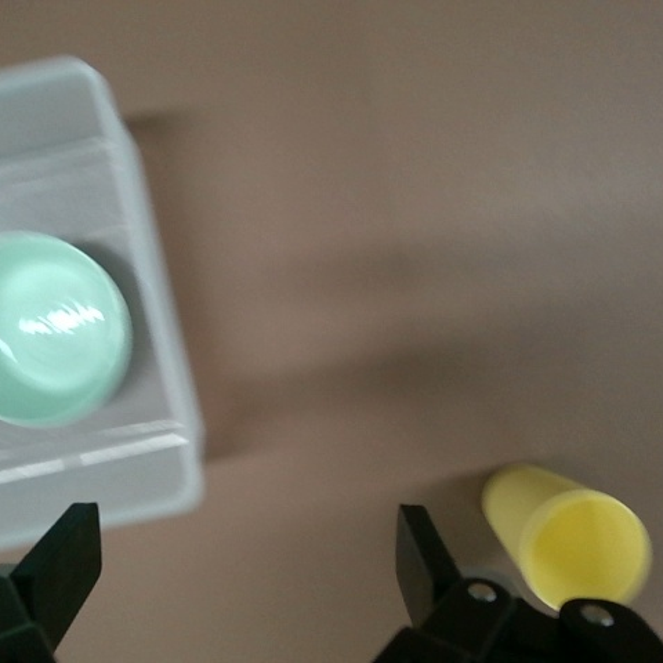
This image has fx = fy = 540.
The yellow cup near [576, 544] — how much sideways and how much up or down to line up? No need to be exact. Right 21 centimeters, down 9 centimeters
For the green bowl near [31, 316], give the up-or-down offset from the gripper's boresight in the wrist image. No need to be exact. Up 6 centimeters
Would moving the gripper 50 centimeters in its pointing direction leave it still before the yellow cup near [576, 544]? No
